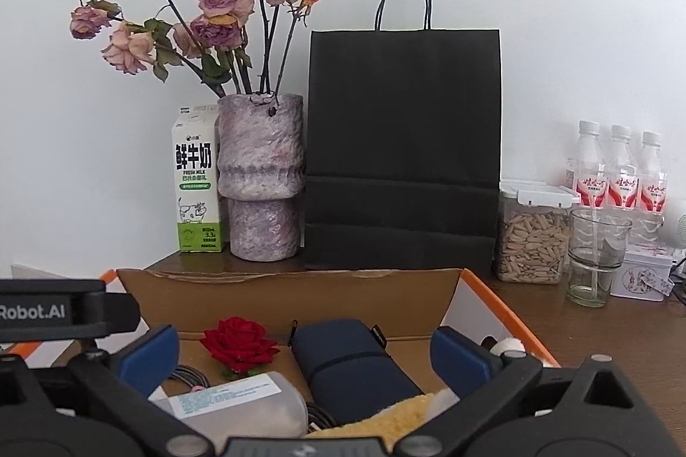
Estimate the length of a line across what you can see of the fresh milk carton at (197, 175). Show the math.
Actual span ≈ 23.2 cm
Opposite edges: (194, 106), (201, 250)
Apparent span = √((201 − 194)² + (250 − 106)²) = 144 px
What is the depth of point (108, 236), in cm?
81.8
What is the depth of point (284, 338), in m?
0.357
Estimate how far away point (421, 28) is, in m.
0.512
